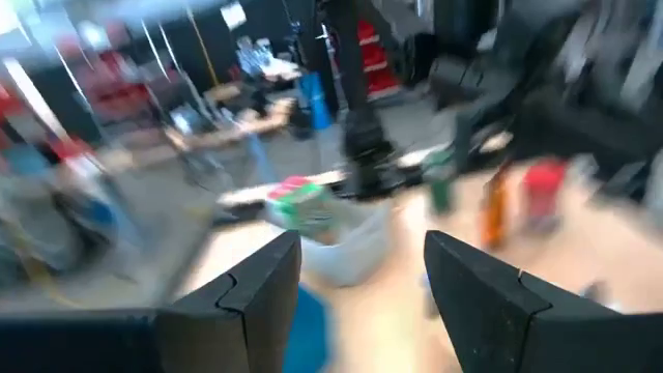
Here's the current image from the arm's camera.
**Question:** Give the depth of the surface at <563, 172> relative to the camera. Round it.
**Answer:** Somewhere near 0.5 meters.

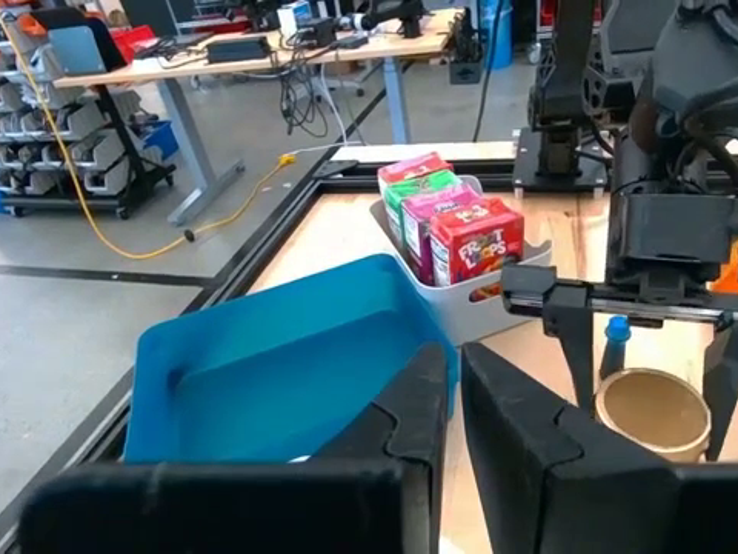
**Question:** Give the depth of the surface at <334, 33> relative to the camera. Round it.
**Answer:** Somewhere near 2.1 meters.

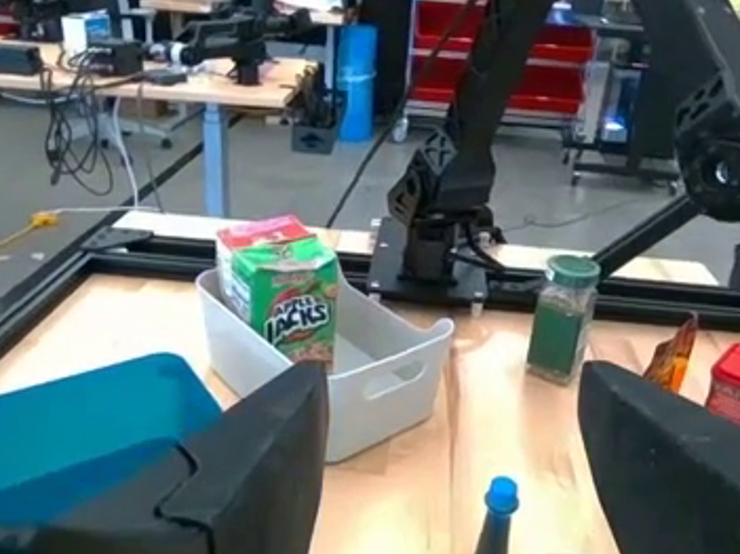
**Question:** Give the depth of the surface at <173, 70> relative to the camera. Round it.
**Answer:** Somewhere near 2.1 meters.

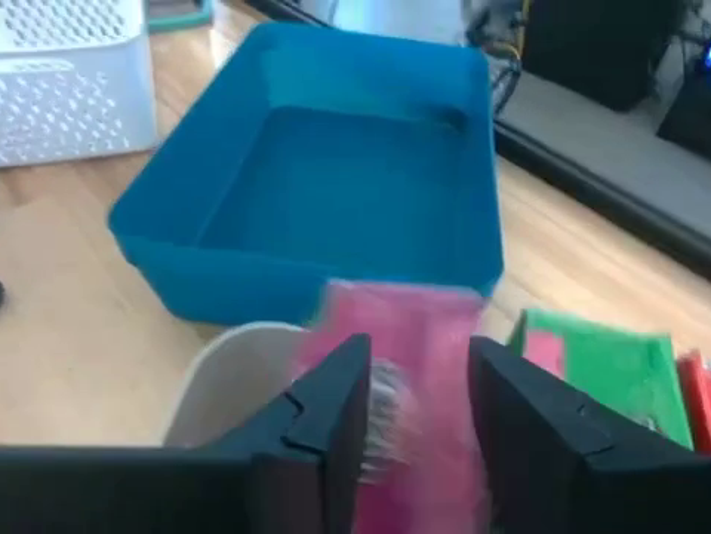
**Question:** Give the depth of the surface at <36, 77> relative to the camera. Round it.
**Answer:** Somewhere near 0.3 meters.

